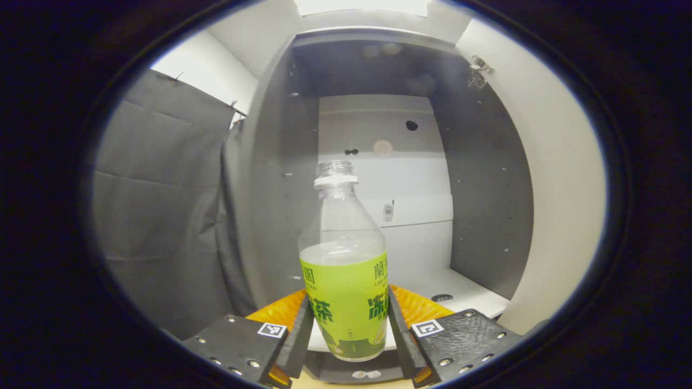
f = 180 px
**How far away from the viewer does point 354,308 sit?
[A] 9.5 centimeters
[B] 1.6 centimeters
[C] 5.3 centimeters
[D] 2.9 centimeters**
A

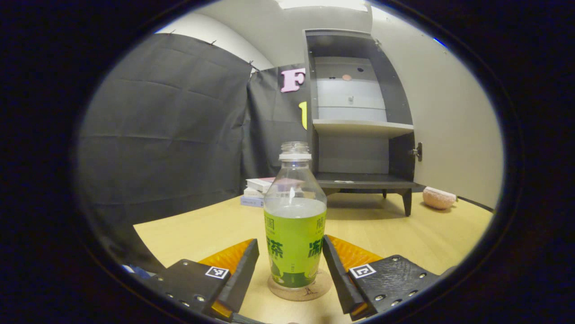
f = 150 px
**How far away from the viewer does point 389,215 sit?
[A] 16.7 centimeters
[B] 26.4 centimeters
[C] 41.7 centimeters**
C

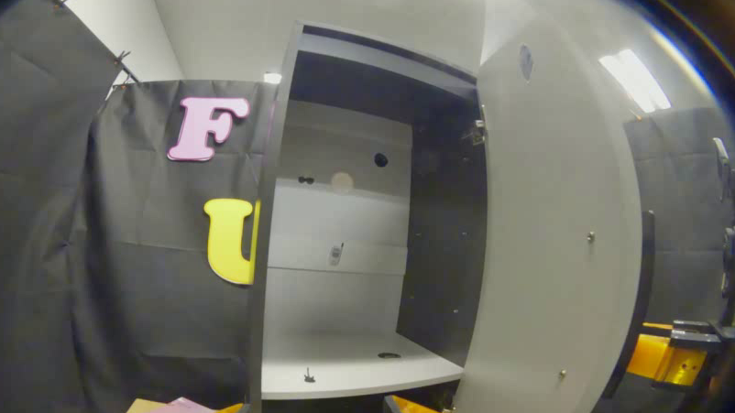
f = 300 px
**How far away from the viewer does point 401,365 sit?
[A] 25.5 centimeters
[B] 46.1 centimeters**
B

